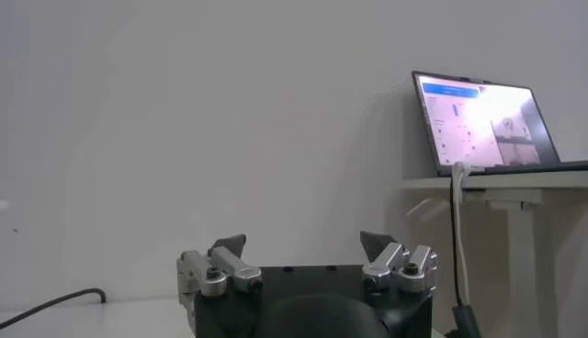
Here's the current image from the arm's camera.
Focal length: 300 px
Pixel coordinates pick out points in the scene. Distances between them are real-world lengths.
Euclidean the spot at (x=567, y=116)–the spot at (x=209, y=134) - 99.4 cm.
distance from the spot at (x=503, y=130) to the spot at (x=153, y=127) - 77.0 cm.
lens-to-spot at (x=15, y=85) distance - 50.5 cm.
the spot at (x=209, y=134) z distance from camera - 59.3 cm.
